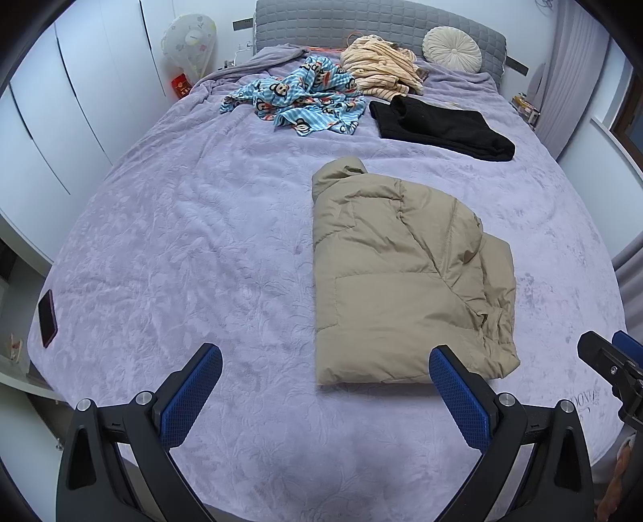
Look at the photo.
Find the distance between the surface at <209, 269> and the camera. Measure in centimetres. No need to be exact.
approximately 41 cm
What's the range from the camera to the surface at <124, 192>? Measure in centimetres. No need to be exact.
approximately 50 cm
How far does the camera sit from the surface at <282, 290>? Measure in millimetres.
approximately 393 mm
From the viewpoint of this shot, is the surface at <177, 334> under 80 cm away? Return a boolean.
true
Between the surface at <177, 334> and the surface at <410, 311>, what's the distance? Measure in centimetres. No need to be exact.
approximately 35 cm
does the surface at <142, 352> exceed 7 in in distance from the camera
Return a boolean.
true
